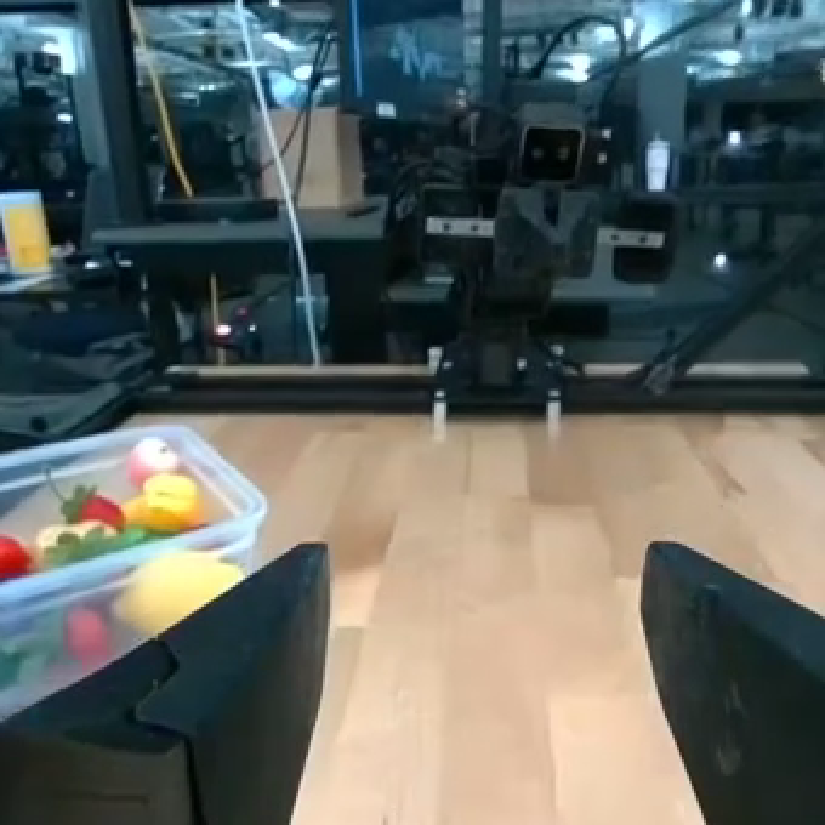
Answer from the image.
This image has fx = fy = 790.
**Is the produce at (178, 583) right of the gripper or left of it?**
Left.

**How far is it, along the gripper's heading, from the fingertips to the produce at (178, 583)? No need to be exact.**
About 22 centimeters.

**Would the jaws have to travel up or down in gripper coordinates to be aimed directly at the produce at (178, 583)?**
Down.

